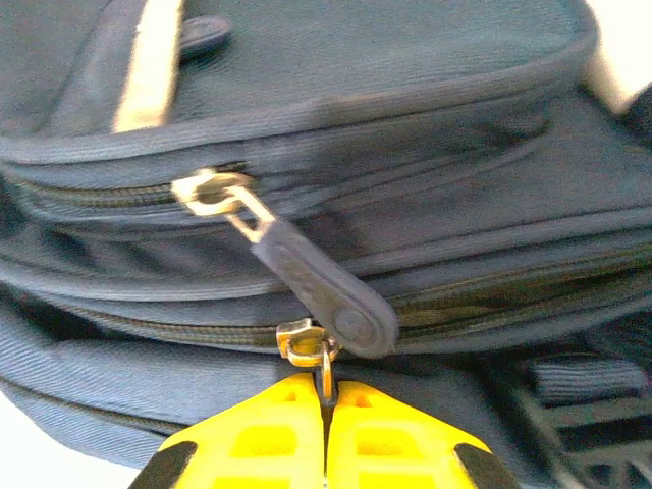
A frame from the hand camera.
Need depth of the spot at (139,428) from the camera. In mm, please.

Roughly 101 mm from the viewpoint.

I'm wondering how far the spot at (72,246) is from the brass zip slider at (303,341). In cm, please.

5.8 cm

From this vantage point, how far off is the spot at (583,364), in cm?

Approximately 9.1 cm.

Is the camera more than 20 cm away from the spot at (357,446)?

no

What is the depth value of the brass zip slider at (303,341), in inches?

Its depth is about 3.4 in.

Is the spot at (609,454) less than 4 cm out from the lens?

no

